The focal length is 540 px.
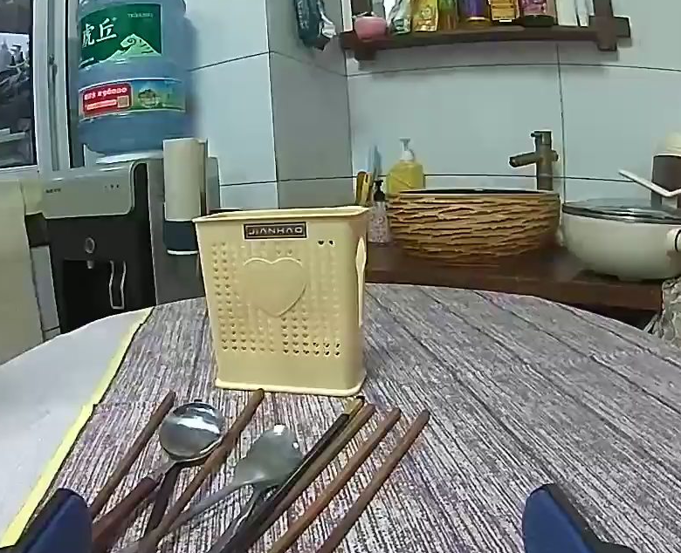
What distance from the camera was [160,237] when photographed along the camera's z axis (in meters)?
1.048

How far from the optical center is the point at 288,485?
30.4 centimetres

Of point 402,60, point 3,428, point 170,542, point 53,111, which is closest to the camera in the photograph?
point 170,542

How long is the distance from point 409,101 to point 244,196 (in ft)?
1.768

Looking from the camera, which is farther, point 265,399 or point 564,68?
point 564,68

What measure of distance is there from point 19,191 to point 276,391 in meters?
0.969

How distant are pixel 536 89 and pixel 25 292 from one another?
1337 mm

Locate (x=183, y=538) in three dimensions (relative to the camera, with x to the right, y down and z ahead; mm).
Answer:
(-83, 140, 255)

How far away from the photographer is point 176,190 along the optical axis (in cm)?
101.5

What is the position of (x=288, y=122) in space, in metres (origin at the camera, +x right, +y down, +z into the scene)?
(-0.115, -0.358, 1.205)

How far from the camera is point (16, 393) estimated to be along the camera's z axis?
0.455 metres

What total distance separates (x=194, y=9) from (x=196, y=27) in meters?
0.051

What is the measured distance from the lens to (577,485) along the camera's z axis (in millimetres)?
292

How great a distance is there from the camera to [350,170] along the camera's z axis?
149.7 centimetres

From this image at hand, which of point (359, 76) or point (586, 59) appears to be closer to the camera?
point (586, 59)

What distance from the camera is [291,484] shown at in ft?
1.007

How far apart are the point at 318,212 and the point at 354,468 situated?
19.9 centimetres

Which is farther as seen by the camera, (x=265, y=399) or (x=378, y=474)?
(x=265, y=399)

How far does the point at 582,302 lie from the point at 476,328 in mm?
357

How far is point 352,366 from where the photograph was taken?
17.69 inches

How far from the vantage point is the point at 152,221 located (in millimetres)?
1028

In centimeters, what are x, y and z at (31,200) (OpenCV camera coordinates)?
(-71.0, -19.6, 109.6)

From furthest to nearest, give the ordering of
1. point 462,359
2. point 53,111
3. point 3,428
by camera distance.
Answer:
point 53,111 → point 462,359 → point 3,428
